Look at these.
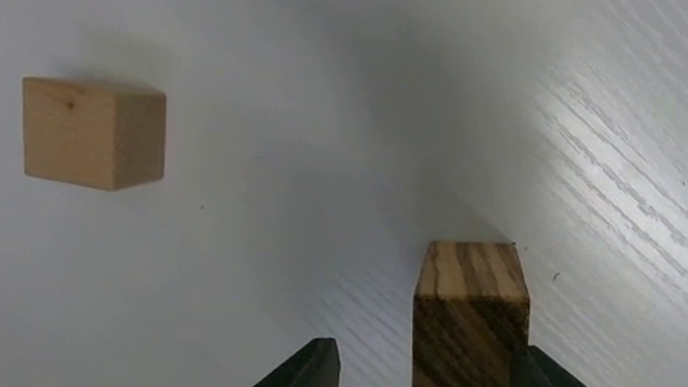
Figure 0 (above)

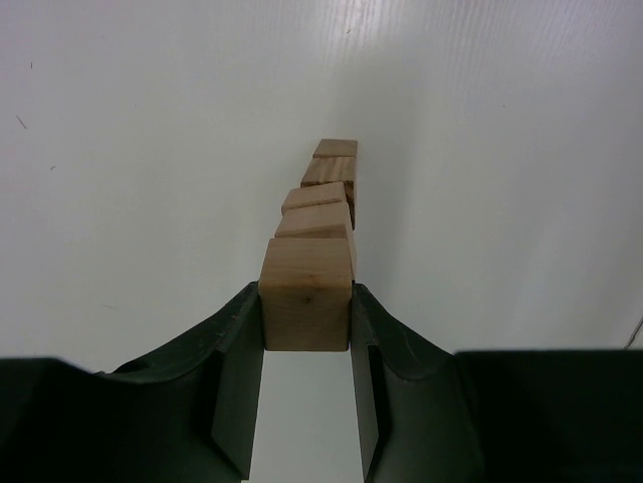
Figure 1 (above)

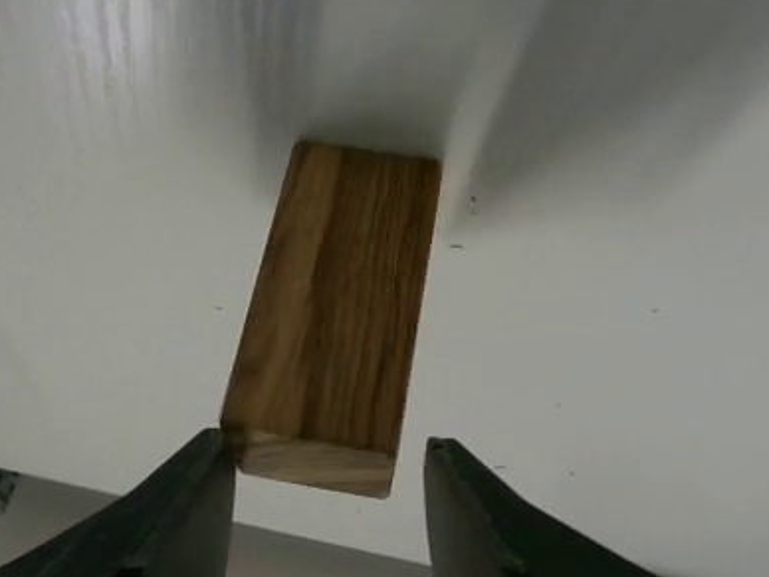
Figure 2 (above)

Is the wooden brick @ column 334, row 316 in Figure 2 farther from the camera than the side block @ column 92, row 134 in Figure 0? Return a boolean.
false
